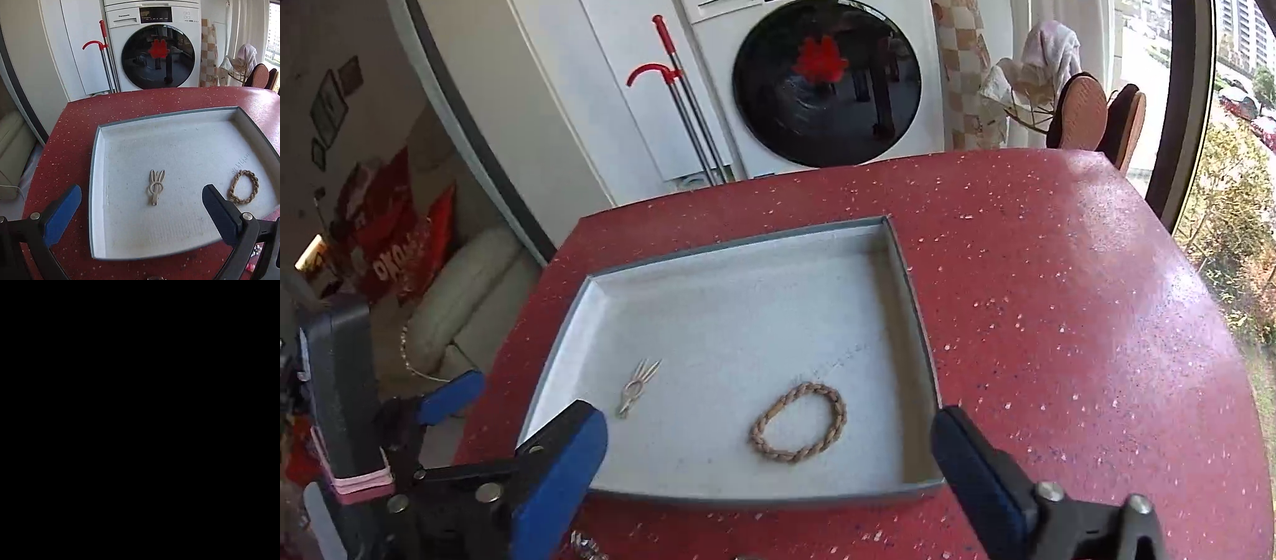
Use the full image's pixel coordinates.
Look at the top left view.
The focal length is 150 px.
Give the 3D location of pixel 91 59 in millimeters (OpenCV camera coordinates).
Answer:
(-326, -541, 825)

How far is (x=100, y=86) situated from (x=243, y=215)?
1.081 metres

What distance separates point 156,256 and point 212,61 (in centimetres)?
121.0

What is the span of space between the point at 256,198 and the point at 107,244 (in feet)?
0.721

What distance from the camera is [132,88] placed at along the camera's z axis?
39.74 inches

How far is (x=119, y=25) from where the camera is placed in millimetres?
666

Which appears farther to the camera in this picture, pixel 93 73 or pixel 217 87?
pixel 93 73

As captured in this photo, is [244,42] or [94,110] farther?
[244,42]

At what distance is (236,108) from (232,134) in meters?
0.063

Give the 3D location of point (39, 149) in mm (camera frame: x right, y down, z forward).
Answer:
(-840, 71, 1015)

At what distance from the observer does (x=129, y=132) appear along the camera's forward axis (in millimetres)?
267

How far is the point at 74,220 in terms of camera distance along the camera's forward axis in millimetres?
173

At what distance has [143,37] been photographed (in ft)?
2.405

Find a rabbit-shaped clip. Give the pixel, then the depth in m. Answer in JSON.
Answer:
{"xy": [156, 186], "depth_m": 0.191}

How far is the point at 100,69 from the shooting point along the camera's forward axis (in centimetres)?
89.6

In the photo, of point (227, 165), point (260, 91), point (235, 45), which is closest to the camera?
point (227, 165)

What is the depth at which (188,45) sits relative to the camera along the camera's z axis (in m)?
0.778

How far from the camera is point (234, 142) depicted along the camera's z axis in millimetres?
231
